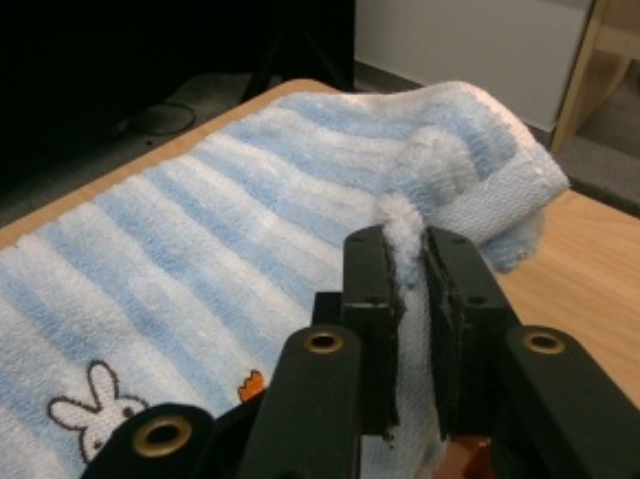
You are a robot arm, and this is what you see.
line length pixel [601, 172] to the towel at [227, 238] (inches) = 55
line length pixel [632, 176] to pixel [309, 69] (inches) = 38
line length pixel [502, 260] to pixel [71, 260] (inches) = 5
